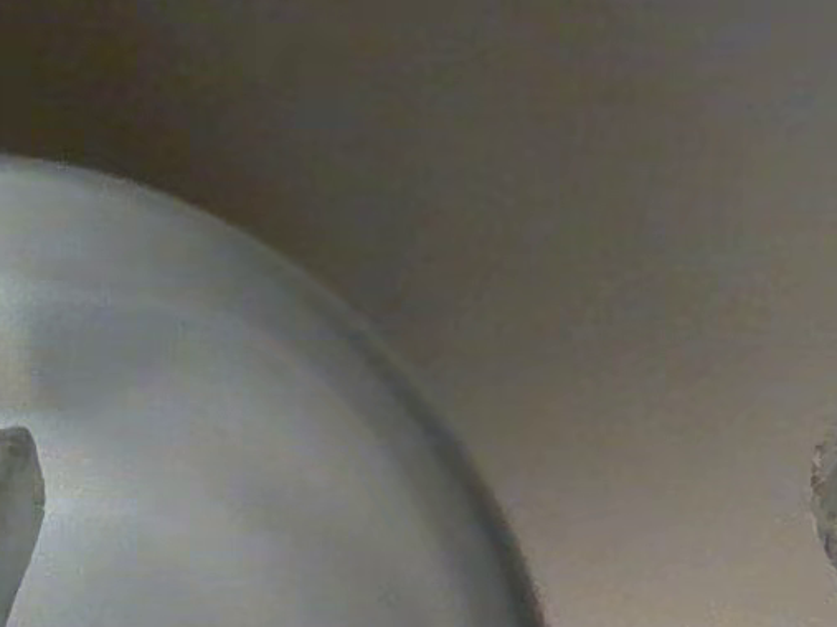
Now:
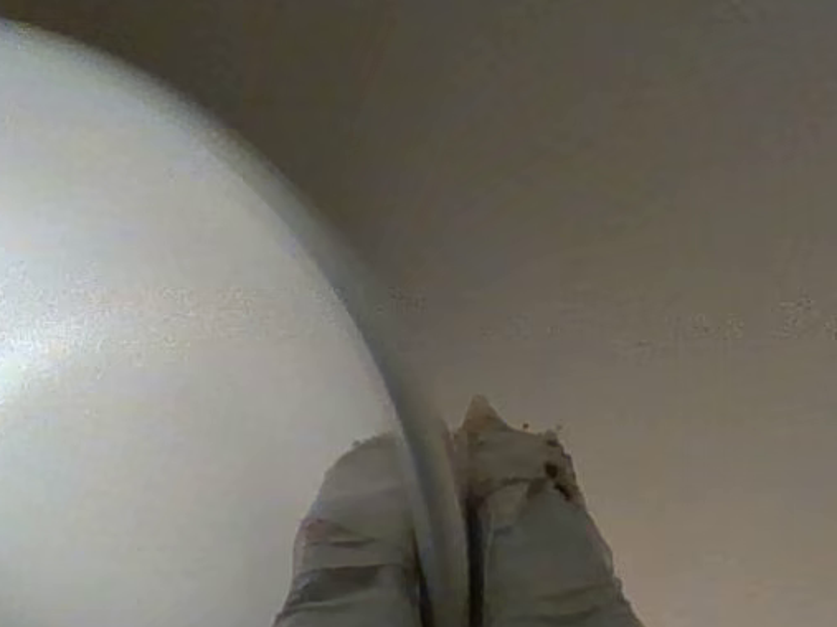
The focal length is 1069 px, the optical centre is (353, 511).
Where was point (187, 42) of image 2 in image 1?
out of view
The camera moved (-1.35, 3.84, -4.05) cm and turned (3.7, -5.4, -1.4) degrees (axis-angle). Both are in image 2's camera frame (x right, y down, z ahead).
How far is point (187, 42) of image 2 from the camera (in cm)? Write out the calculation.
Match in image 1: out of view, so can't triangulate
Depth by eye ≈ 21.2 cm
